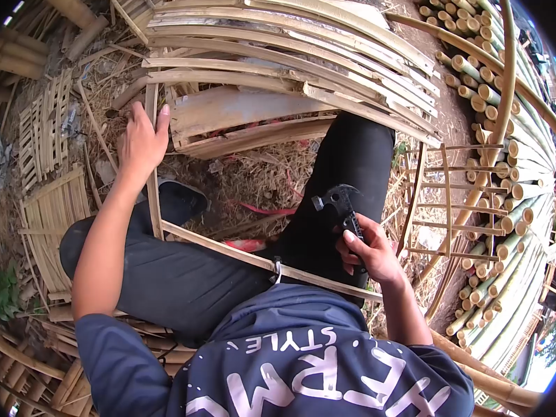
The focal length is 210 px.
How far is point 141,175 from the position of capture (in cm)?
27.1

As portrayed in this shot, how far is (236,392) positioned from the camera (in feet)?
0.540

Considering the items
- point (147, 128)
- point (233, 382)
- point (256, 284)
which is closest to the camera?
point (233, 382)

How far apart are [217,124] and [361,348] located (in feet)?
1.408

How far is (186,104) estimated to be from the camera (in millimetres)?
356

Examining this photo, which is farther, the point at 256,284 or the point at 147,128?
the point at 256,284

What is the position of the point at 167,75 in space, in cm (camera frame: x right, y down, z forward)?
(-17.1, -21.3, 25.6)

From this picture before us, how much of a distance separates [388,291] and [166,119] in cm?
48.0

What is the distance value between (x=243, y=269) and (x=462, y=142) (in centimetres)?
144.5

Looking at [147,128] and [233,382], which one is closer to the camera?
[233,382]

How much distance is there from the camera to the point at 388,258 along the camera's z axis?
29.4cm

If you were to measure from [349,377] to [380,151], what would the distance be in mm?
327

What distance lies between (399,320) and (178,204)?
0.593 metres

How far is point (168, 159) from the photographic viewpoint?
678 mm

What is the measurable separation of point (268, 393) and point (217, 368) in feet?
0.263

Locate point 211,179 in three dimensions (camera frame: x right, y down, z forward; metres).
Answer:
(-0.228, -0.102, 0.709)

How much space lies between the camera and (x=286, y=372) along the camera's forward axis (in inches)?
7.92

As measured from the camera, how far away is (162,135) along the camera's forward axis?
29.6 cm

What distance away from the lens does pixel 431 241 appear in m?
0.925

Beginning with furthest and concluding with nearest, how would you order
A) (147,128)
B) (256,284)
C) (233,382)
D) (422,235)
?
(422,235), (256,284), (147,128), (233,382)

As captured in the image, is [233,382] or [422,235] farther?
[422,235]

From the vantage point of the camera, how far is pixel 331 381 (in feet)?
0.558

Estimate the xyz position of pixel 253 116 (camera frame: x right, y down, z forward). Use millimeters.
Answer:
(-45, -175, 381)
